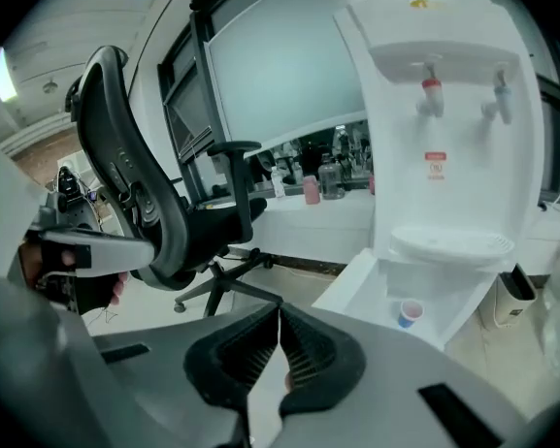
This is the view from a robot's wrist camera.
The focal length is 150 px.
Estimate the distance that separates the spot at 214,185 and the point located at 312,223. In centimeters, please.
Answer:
About 144.8 centimeters, straight-line.
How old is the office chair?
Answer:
Can't tell from the photo.
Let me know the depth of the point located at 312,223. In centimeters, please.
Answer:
I'd estimate 66.6 centimeters.
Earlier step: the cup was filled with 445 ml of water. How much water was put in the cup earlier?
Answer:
445 ml
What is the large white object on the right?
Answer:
It is a water dispenser with two taps.
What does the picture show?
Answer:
A gripper's view of a room with a black office chair, a white water dispenser, and bottles on a white ledge by the windows.
